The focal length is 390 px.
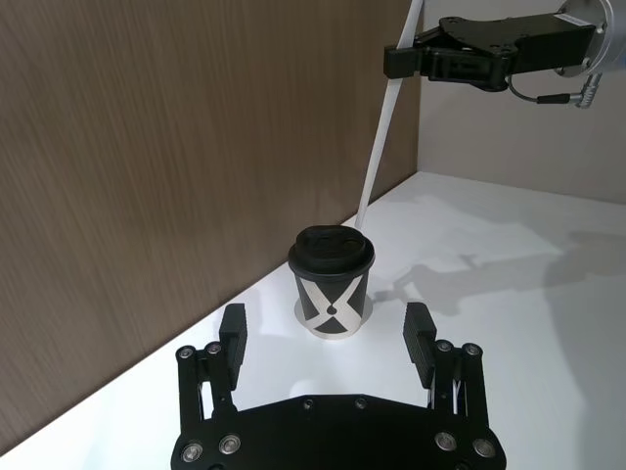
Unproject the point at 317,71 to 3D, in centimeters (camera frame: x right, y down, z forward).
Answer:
(0.8, -22.7, 52.7)

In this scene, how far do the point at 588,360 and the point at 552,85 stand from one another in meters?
0.51

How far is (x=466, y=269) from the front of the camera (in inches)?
20.72

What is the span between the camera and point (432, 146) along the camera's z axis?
83.9 centimetres

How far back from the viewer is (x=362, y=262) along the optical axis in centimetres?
38.0

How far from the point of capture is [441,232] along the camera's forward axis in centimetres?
62.5

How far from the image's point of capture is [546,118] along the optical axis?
693mm

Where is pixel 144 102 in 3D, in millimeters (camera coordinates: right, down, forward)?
(-154, -124, 352)

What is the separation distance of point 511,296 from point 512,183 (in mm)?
391

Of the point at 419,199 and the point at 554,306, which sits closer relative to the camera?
the point at 554,306

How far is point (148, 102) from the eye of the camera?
1.164ft

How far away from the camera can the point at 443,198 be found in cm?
75.0

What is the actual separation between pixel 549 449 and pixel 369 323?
20.0 cm

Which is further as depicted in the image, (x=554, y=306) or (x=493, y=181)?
(x=493, y=181)

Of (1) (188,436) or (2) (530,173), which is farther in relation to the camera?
(2) (530,173)

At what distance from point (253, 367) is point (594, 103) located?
692mm

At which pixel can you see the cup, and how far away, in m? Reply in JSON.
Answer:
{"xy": [333, 284], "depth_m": 0.373}

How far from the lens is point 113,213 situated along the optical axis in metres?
0.36
